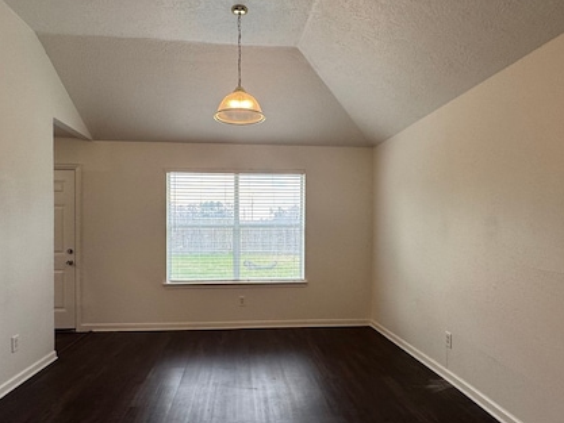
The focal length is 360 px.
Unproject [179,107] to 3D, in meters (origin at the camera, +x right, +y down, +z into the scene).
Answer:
(-1.17, -1.16, 4.09)

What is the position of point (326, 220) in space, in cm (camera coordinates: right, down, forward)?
(60, 15, 490)

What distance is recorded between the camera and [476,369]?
274 centimetres

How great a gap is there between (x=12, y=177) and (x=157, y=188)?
1.84 metres

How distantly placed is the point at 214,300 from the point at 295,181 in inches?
76.6

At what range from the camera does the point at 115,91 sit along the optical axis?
12.5 ft

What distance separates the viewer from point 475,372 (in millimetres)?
2757

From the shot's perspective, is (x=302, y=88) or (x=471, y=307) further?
(x=302, y=88)

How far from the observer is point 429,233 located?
3.56m

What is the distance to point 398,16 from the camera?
2.62 m

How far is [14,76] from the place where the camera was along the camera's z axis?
9.51 ft

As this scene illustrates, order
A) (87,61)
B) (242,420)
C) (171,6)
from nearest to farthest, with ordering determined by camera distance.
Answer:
(242,420) → (171,6) → (87,61)

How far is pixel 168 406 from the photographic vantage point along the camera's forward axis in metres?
2.53

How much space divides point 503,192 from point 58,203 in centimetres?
470

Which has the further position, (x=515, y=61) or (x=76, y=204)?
(x=76, y=204)

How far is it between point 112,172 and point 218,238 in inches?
62.4

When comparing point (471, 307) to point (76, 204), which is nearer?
point (471, 307)

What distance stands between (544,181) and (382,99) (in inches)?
73.6

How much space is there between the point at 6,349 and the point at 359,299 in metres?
3.94

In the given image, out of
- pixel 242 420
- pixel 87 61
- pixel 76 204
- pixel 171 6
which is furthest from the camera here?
pixel 76 204

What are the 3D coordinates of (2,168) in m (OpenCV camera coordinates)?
(-2.20, -0.33, 2.72)

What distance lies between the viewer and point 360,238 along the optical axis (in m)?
4.95

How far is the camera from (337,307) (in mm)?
4832
